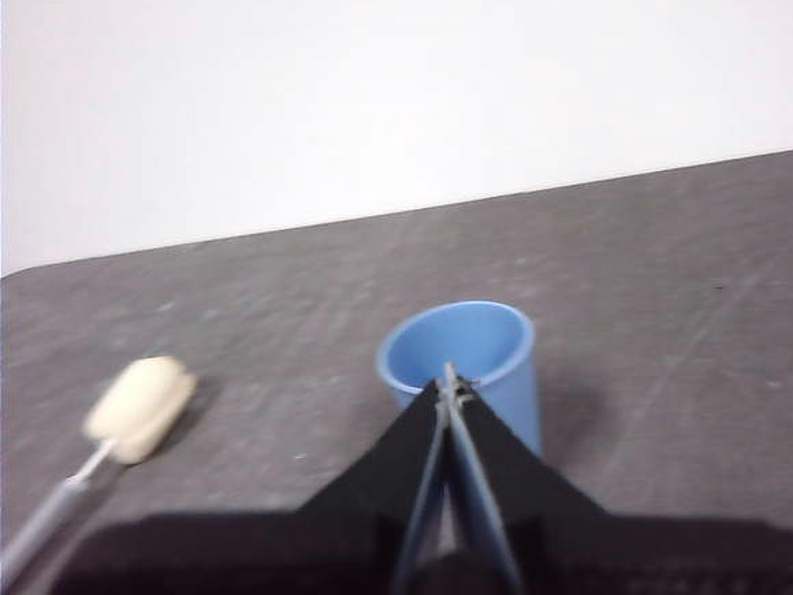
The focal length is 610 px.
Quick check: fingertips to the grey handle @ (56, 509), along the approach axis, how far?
About 21.5 centimeters.
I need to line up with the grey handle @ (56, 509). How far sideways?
26.2 centimeters to the left.
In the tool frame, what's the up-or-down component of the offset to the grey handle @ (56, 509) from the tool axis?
22.4 centimeters down.
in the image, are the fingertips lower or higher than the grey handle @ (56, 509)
Higher.
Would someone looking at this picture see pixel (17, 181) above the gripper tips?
Yes.
